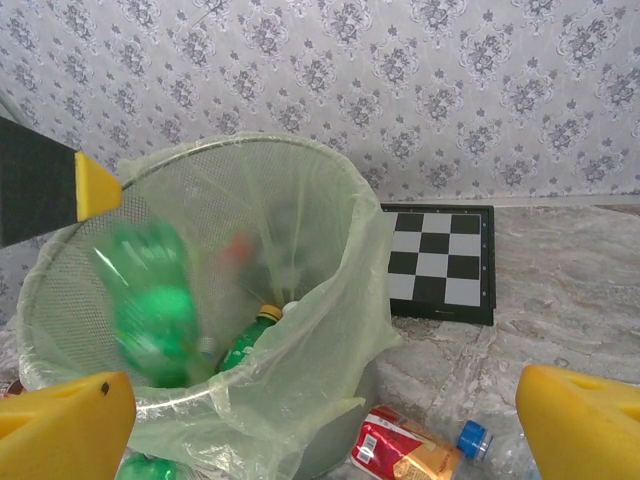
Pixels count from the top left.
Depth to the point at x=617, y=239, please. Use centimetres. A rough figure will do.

53 centimetres

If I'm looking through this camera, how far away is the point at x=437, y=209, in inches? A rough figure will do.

23 inches

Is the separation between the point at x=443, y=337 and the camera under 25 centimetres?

nope

